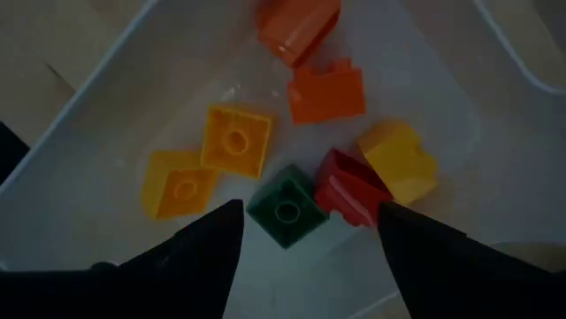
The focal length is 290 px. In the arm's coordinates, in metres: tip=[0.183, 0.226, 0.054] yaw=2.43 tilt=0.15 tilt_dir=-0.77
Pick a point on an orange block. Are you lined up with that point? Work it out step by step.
Orange block: pixel (327, 97)
Where the gripper would land: (319, 166)
Gap right in the image ≈ 0.002 m
Gap up in the image ≈ 0.037 m
Image right, in the arm's axes = (cos(yaw), sin(yaw)) = (cos(2.43), sin(2.43)) = (-0.757, 0.653)
Image up, in the arm's axes = (-sin(yaw), cos(yaw)) = (-0.653, -0.757)
Move = gap right × image right + gap up × image up = 0.002 × (-0.757, 0.653) + 0.037 × (-0.653, -0.757) = (-0.026, -0.027) m
Target = tip + move = (0.183, 0.226) + (-0.026, -0.027) = (0.157, 0.199) m
Length of the move = √((-0.026)² + (-0.027)²) = 0.037 m
Lined up (within 0.02 m)? 0.037 ≥ 0.02, so no
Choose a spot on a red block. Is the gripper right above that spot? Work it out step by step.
Red block: pixel (352, 190)
Where the gripper would land: (319, 166)
Gap right in the image ≈ 0.016 m
Gap up in the image ≈ -0.005 m
Image right, in the arm's axes = (cos(yaw), sin(yaw)) = (cos(2.43), sin(2.43)) = (-0.757, 0.653)
Image up, in the arm's axes = (-sin(yaw), cos(yaw)) = (-0.653, -0.757)
Move = gap right × image right + gap up × image up = 0.016 × (-0.757, 0.653) + (-0.005) × (-0.653, -0.757) = (-0.009, 0.014) m
Target = tip + move = (0.183, 0.226) + (-0.009, 0.014) = (0.174, 0.240) m
Length of the move = √((-0.009)² + 0.014²) = 0.017 m
Lined up (within 0.02 m)? 0.017 < 0.02, so yes
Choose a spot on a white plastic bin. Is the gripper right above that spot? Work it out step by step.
White plastic bin: pixel (187, 61)
Where the gripper would land: (319, 166)
Gap right in the image ≈ -0.076 m
Gap up in the image ≈ 0.052 m
Image right, in the arm's axes = (cos(yaw), sin(yaw)) = (cos(2.43), sin(2.43)) = (-0.757, 0.653)
Image up, in the arm's axes = (-sin(yaw), cos(yaw)) = (-0.653, -0.757)
Move = gap right × image right + gap up × image up = -0.076 × (-0.757, 0.653) + 0.052 × (-0.653, -0.757) = (0.024, -0.089) m
Target = tip + move = (0.183, 0.226) + (0.024, -0.089) = (0.207, 0.137) m
Length of the move = √(0.024² + (-0.089)²) = 0.092 m
Lined up (within 0.02 m)? 0.092 ≥ 0.02, so no
